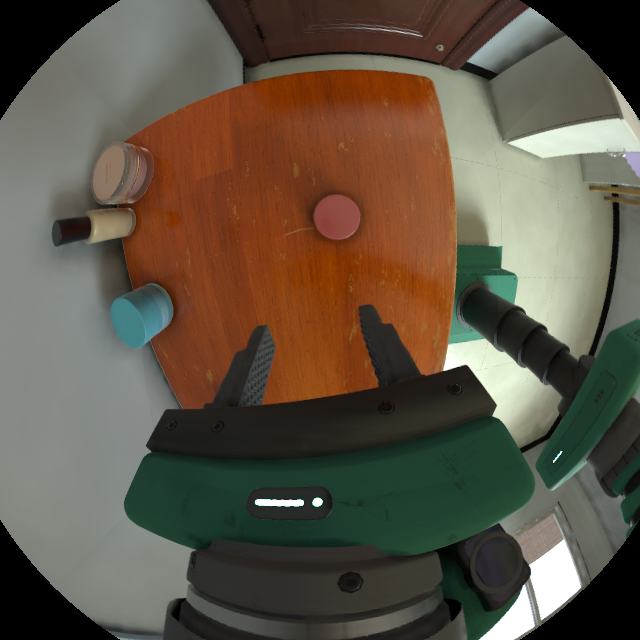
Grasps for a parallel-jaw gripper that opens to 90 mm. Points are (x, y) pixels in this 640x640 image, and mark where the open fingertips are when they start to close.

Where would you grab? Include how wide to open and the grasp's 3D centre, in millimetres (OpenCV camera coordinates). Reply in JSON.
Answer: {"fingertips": [[312, 193], [359, 241]], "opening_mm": 62, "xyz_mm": [15, -93, 192]}

